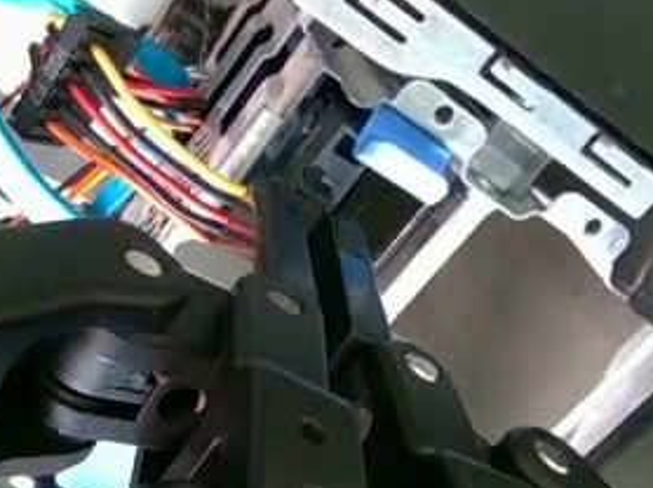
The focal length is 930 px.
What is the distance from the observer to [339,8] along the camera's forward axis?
0.461 feet

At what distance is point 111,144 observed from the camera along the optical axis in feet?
0.530

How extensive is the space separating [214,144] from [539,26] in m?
0.078

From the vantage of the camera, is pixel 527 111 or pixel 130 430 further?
pixel 527 111

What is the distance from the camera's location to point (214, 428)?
0.097 metres

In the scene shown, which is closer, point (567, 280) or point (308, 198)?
point (308, 198)

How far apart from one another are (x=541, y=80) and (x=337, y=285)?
0.146 feet

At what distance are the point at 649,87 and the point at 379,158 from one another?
42 mm

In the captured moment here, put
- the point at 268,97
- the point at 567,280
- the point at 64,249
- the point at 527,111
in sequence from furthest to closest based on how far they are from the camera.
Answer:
the point at 567,280 > the point at 268,97 > the point at 527,111 > the point at 64,249

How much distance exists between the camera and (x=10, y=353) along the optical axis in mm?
93

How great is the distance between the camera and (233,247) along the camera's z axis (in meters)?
0.166

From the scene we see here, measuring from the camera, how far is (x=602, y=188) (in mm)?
160

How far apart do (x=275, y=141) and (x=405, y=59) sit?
0.035 meters

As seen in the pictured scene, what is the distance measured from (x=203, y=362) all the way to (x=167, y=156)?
0.195ft

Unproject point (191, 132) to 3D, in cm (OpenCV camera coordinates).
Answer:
(-3.1, -2.5, 21.0)

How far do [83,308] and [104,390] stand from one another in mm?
14

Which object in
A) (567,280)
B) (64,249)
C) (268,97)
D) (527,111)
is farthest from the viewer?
(567,280)

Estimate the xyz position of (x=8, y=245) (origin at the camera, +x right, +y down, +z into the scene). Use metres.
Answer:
(-0.035, 0.000, 0.100)

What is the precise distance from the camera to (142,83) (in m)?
0.196

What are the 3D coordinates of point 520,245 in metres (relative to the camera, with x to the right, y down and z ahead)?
(0.053, 0.001, 0.268)

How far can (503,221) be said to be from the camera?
283mm

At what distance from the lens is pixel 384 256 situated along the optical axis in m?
0.178

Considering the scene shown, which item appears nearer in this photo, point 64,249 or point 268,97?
point 64,249
